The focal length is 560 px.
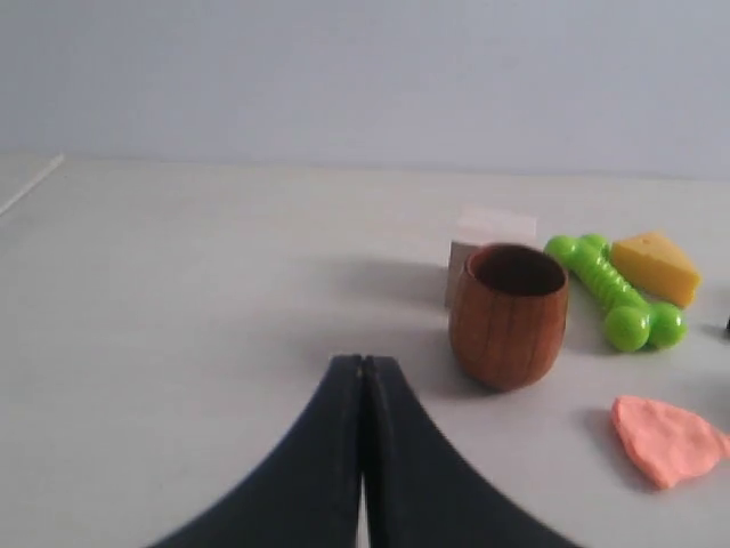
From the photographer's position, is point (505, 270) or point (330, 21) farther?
point (330, 21)

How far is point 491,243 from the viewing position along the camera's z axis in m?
0.385

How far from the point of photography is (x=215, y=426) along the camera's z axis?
0.348m

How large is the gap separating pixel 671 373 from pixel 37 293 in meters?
0.485

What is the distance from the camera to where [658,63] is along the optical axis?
609 millimetres

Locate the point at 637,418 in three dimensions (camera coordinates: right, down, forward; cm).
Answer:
(16.8, 10.4, 34.9)

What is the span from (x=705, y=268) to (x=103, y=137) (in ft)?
2.155

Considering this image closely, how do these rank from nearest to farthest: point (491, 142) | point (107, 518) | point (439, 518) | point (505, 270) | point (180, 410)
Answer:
point (439, 518) → point (107, 518) → point (180, 410) → point (505, 270) → point (491, 142)

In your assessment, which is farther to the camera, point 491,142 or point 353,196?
point 491,142

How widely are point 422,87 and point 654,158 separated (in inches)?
11.45

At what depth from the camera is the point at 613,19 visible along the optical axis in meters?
0.585

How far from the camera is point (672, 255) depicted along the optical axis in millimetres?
471

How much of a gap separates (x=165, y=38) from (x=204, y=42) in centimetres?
4.1

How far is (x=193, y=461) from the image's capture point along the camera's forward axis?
1.072 feet

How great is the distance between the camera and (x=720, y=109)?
0.635 metres

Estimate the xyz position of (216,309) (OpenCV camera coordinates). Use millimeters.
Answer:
(-116, 49, 445)

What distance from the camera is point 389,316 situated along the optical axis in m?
0.444

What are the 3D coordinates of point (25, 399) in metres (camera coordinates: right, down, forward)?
(-0.216, 0.096, 0.364)

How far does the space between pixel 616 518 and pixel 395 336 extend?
7.16 inches

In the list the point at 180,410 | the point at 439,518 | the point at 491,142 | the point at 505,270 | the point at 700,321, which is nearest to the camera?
the point at 439,518

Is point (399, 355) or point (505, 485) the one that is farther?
point (399, 355)

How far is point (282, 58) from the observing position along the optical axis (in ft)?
2.018

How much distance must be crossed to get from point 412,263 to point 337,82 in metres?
0.242
